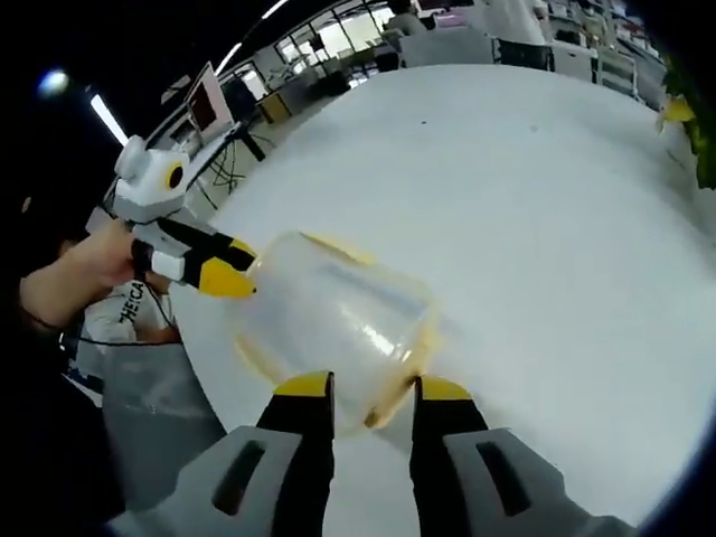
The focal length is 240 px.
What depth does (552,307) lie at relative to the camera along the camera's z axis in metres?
0.157

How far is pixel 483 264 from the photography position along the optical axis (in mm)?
204

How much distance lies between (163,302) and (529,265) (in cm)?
100.9

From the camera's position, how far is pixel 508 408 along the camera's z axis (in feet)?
0.443

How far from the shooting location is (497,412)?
0.138m

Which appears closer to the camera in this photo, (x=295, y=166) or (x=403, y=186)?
(x=403, y=186)

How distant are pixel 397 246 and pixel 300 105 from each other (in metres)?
5.045

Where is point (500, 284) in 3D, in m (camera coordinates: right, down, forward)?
(0.120, 0.011, 0.188)

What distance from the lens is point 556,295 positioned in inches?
6.26

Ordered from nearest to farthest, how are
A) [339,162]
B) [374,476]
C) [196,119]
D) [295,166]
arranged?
[374,476] < [339,162] < [295,166] < [196,119]

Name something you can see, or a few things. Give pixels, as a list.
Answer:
- container [330,319]

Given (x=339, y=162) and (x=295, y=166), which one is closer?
(x=339, y=162)

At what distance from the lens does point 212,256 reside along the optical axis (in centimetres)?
16.2

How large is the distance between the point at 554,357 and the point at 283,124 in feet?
16.237

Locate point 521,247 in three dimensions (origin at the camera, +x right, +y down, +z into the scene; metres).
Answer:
(0.151, -0.024, 0.195)

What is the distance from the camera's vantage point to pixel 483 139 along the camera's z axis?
29.8 cm

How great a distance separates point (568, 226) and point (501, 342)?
151 mm

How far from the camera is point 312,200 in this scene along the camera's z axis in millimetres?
370
